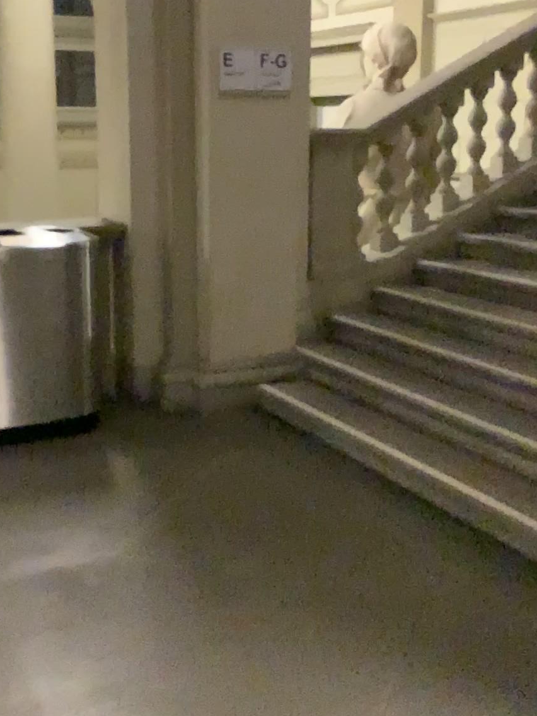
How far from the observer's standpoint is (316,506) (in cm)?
420

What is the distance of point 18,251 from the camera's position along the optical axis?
4.76m

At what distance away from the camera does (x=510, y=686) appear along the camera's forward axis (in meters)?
2.89

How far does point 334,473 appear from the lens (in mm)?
4581

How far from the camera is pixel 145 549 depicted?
12.3ft

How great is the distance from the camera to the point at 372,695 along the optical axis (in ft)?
9.29

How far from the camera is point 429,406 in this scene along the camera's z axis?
4787 millimetres

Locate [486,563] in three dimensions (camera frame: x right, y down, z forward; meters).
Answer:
(0.77, 0.72, 3.67)

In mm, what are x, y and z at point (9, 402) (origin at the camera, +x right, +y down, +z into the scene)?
(-1267, 216, 4933)

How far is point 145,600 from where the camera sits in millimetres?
3356

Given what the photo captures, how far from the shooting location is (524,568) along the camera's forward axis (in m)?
3.64
